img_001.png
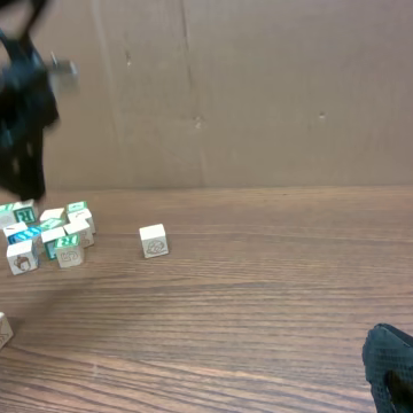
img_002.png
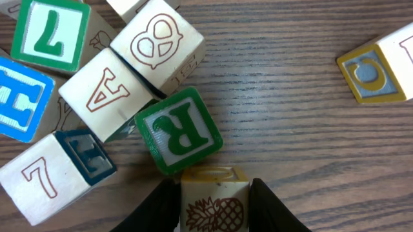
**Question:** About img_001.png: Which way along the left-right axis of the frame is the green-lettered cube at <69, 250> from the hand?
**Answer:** left

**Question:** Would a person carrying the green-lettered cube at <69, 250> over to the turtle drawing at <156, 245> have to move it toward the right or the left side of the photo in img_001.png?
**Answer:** right

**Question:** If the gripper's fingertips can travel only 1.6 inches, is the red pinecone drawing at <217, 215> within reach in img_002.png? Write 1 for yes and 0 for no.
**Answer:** 1

